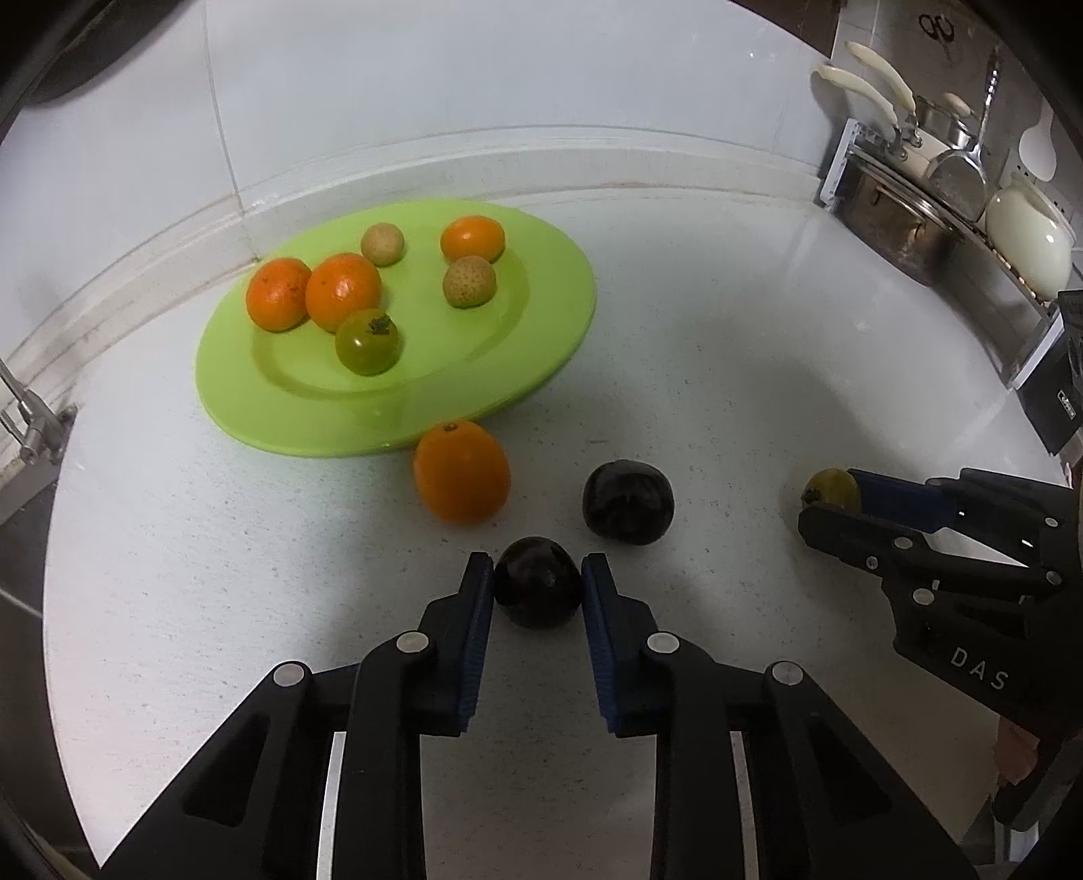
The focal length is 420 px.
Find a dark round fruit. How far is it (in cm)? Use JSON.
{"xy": [539, 585], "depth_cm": 10.6}
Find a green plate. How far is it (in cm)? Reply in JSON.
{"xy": [279, 392], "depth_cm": 15.6}
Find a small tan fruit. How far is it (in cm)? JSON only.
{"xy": [468, 279], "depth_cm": 18.4}
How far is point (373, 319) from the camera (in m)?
0.155
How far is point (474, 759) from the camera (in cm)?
9.9
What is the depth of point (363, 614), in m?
0.121
